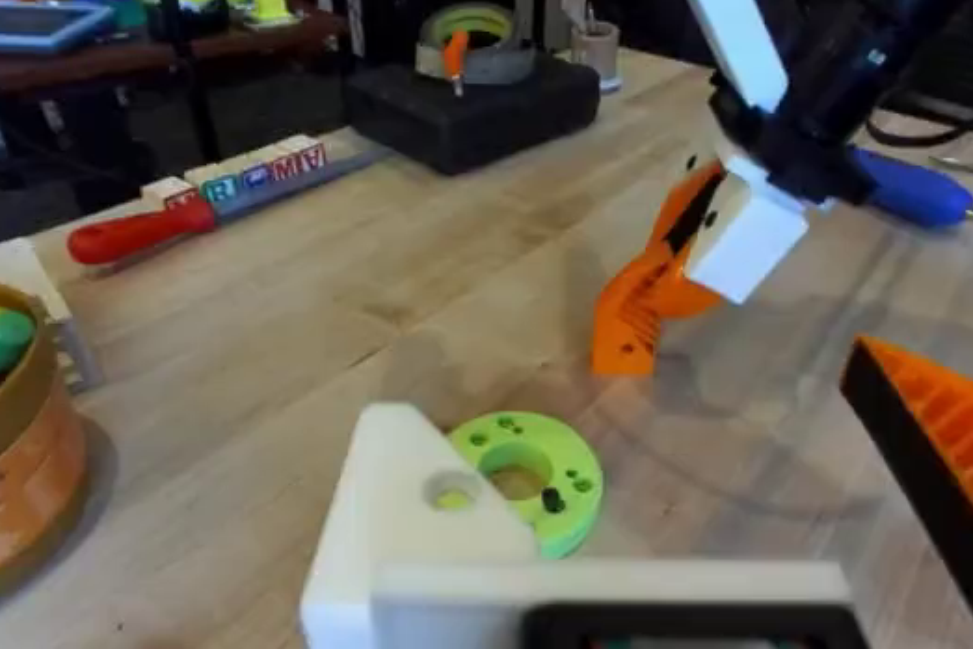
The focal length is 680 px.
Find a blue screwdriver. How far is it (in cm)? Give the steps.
Position in the image: (919, 194)
Opposite edges: (910, 221), (928, 168)
Apparent size = sqrt((928 - 910)**2 + (221 - 168)**2) = 56 px
True size ~ 4.8 cm
Distance = focal length * true size / apparent size = 680 * 4.8 / 56 = 58.3 cm
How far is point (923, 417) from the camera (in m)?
0.14
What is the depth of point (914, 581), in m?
0.32
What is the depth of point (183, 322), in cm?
46.2
